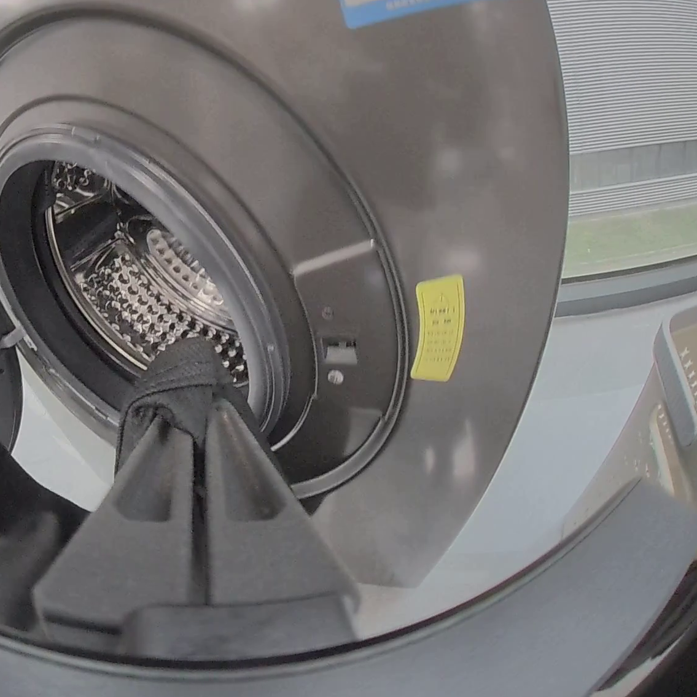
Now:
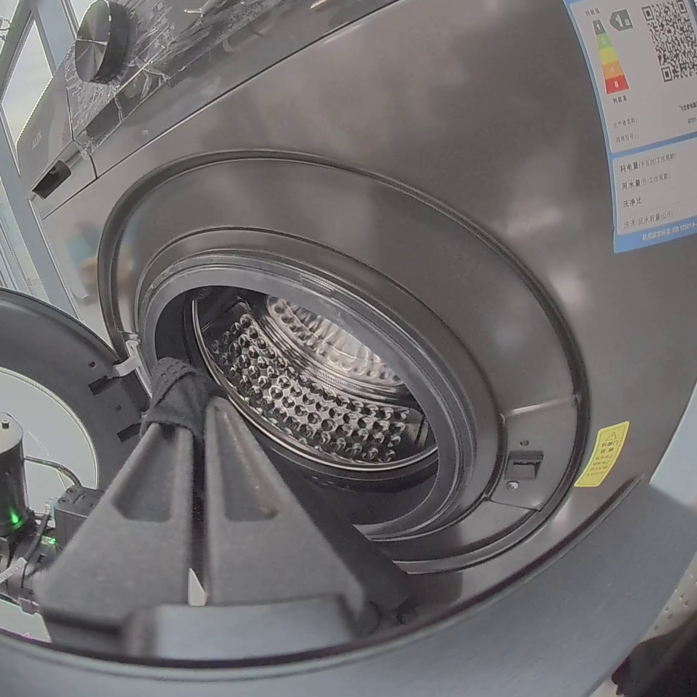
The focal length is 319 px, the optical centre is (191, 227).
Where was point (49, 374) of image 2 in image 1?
out of view
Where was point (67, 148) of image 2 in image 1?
out of view
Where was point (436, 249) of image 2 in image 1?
[179, 75]
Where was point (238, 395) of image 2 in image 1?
[104, 323]
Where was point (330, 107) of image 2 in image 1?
out of view
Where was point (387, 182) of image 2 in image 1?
[126, 15]
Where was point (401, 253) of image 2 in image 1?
[153, 89]
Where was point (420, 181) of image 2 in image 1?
[150, 5]
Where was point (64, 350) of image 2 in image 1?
out of view
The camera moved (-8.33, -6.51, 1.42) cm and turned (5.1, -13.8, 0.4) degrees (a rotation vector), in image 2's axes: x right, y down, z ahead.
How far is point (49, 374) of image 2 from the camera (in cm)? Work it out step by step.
In image 1: out of view, so can't triangulate
Depth ≈ 32.9 cm
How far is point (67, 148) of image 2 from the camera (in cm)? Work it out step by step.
In image 1: out of view, so can't triangulate
Depth ≈ 28.3 cm
